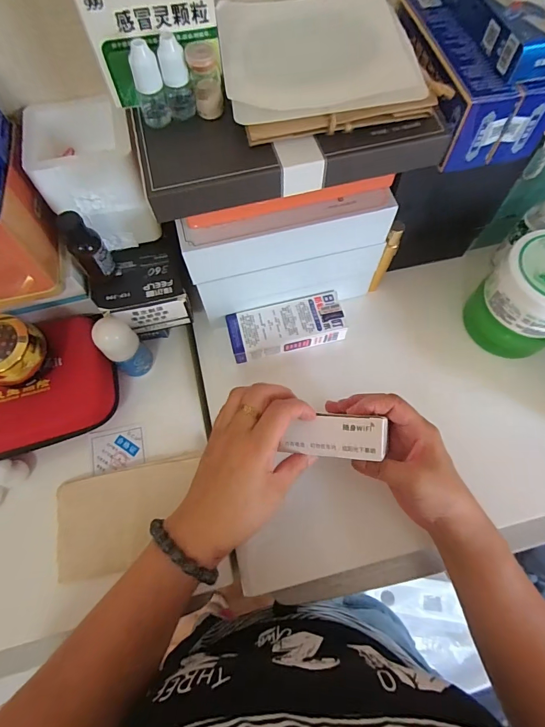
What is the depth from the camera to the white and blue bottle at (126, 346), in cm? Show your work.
Edge pixels: (96, 320), (148, 372)
Actual span across the view ≈ 7.9 cm
Span in the image = √((148 − 96)² + (372 − 320)²) = 74 px
Focal length ≈ 390 px
Distance = focal length × actual span ÷ span in the image = 390 × 7.9 ÷ 74 = 41.6 cm
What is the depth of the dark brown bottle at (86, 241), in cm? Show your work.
Edge pixels: (59, 214), (110, 276)
Actual span across the view ≈ 7.8 cm
Span in the image = √((110 − 59)² + (276 − 214)²) = 80 px
Distance = focal length × actual span ÷ span in the image = 390 × 7.8 ÷ 80 = 38.0 cm
